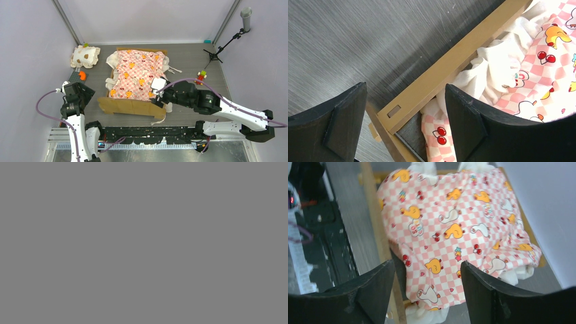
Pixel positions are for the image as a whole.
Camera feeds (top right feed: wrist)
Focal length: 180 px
whats the distance gripper tips -> the side rail at pixel x=440, y=76
Give it in centimetres. No need to be exact. Answer in JSON.
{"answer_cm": 11}
